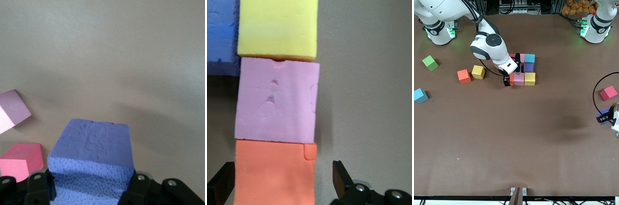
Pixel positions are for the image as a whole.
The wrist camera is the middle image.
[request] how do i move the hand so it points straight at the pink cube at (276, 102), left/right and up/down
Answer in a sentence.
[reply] Relative to where the gripper currently aims, the pink cube at (276, 102) lies 0.4 centimeters left and 6.5 centimeters up.
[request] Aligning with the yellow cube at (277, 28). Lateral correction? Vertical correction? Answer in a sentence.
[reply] Lining up the fingers on the yellow cube at (277, 28) means moving them 0.2 centimeters left and 12.0 centimeters up.
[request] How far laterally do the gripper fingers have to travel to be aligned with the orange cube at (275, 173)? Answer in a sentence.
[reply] Laterally, the orange cube at (275, 173) lies away from the gripper tips by 0.4 centimeters left.
